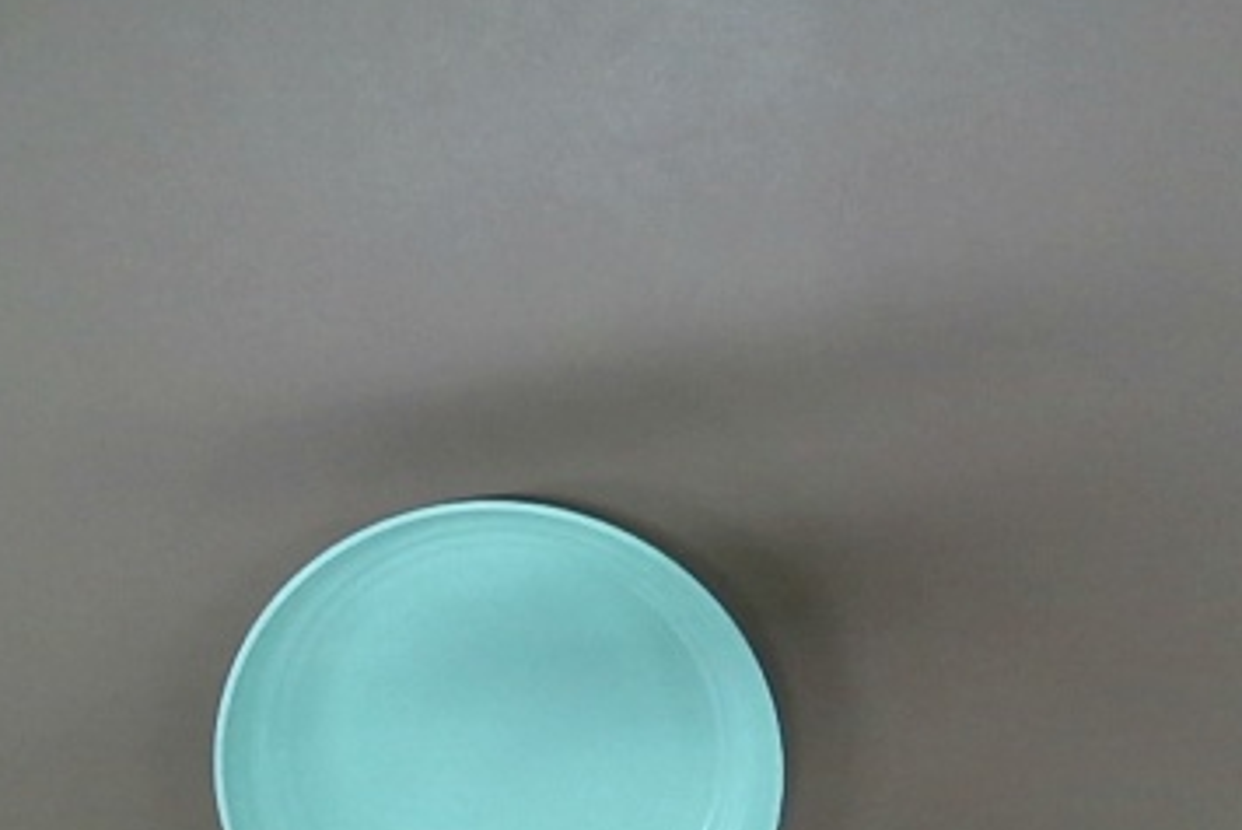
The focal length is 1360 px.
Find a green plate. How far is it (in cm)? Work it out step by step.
Pixel: (502, 747)
Opposite edges: (218, 766), (781, 766)
Size in the image = 781 - 218 = 563 px
True size ≈ 19.7 cm
Distance from the camera = focal length * true size / size in the image = 1360 * 19.7 / 563 = 47.6 cm
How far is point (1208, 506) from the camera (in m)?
0.478
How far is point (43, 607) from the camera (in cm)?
48.9
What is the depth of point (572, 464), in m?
0.478
